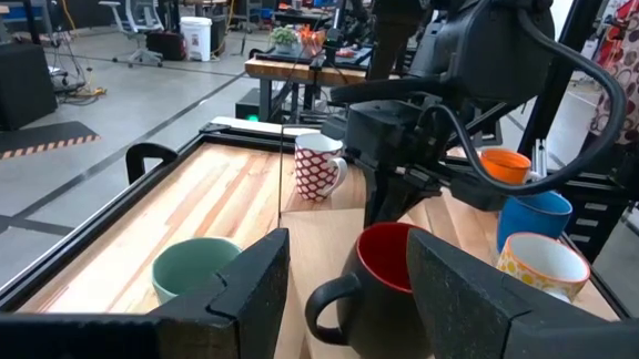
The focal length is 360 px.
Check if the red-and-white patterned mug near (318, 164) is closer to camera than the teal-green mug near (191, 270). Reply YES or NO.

NO.

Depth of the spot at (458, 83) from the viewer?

~0.242m.

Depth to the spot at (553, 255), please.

~0.419m.

